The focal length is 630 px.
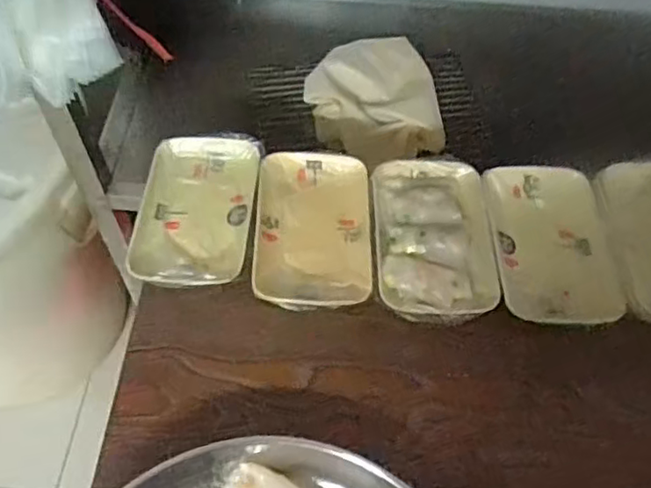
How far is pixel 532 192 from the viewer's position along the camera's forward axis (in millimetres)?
703

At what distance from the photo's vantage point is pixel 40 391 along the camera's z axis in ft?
3.93

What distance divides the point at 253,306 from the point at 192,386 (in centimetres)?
9.6

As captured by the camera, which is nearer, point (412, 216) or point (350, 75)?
point (412, 216)

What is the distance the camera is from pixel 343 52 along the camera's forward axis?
0.94 m

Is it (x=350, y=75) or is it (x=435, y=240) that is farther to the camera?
(x=350, y=75)

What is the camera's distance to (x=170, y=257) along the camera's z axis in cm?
64.8

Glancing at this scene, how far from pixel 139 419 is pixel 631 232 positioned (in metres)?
0.53

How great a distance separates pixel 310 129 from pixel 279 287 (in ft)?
1.25

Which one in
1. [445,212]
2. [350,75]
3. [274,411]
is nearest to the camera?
[274,411]

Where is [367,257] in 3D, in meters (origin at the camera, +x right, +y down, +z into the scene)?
(0.043, 0.014, 0.647)

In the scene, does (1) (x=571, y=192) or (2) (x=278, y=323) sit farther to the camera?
(1) (x=571, y=192)

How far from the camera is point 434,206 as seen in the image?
25.47 inches

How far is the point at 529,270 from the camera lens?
0.66 meters

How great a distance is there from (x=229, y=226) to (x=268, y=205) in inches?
1.86

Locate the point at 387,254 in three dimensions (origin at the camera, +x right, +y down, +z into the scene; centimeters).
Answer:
(6.3, 1.1, 63.7)

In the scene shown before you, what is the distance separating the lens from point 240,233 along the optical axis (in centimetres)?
65.6

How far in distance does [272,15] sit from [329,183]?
59.5 cm

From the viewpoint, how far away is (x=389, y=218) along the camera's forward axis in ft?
2.15

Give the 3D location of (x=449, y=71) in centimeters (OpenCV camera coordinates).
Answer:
(23.1, -32.3, 116.7)

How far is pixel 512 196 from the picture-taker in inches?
27.58

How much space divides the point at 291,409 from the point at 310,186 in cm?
24.3

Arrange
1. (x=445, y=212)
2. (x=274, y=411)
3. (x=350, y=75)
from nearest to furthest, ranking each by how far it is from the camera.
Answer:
(x=274, y=411), (x=445, y=212), (x=350, y=75)
